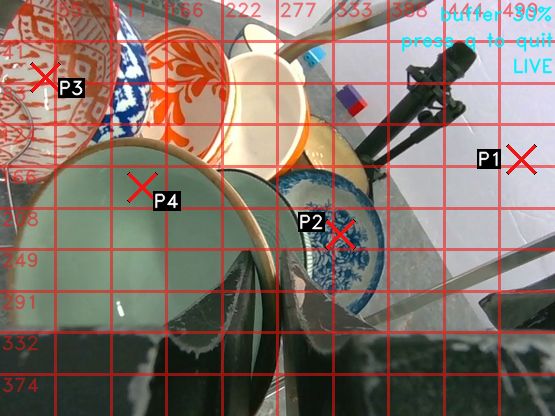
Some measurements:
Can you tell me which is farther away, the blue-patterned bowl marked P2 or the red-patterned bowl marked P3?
The blue-patterned bowl.
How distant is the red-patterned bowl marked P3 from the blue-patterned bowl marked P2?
Approx. 23.7 cm.
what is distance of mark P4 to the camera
Approx. 15.8 cm.
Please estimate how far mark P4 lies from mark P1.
Approx. 69.4 cm.
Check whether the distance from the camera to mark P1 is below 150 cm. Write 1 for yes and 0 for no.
1
